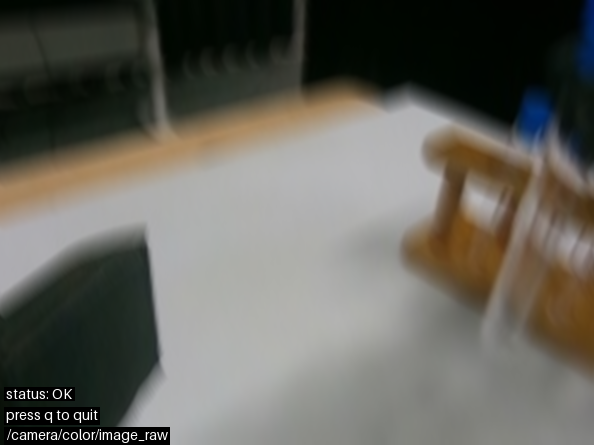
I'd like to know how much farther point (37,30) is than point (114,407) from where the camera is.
1.467 m.
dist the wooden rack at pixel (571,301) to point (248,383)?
0.196 m.
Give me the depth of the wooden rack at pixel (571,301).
0.300 m.
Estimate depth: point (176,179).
0.424 m.
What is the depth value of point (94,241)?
0.354 m.
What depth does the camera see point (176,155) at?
0.498 m.
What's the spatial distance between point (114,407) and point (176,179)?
0.357 m.
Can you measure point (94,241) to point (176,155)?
0.164 m.
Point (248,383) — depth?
0.262 m.
